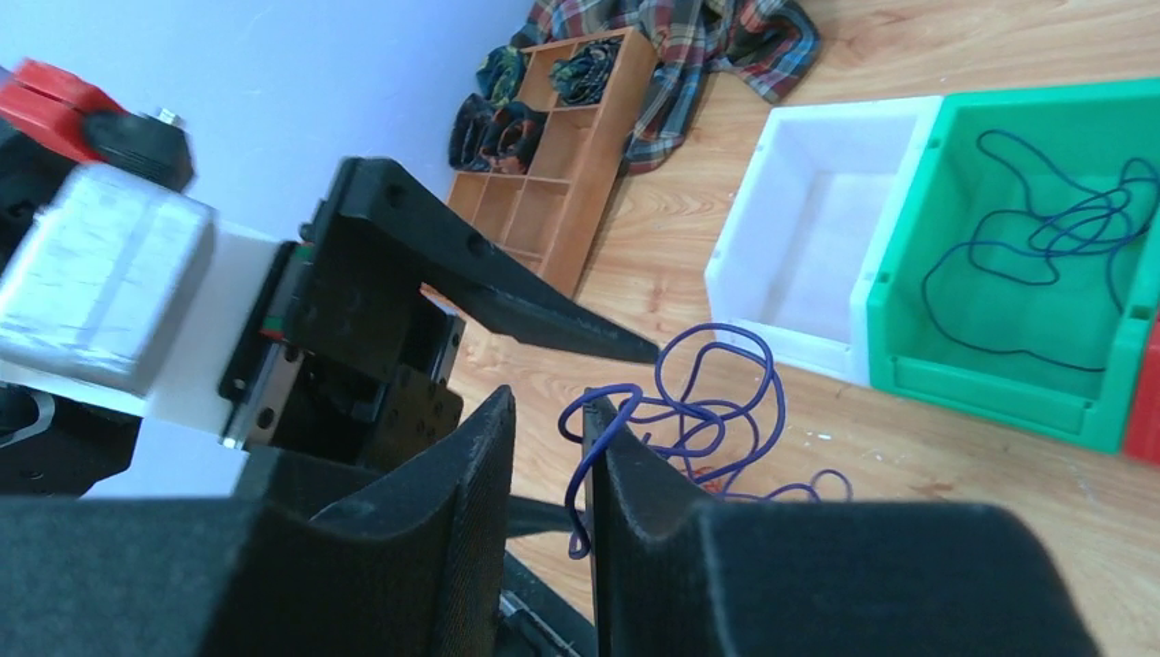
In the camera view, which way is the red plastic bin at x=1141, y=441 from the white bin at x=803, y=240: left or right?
right

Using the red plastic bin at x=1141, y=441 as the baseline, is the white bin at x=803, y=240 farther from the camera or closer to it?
farther

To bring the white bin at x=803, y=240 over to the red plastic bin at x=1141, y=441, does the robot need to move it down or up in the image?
down

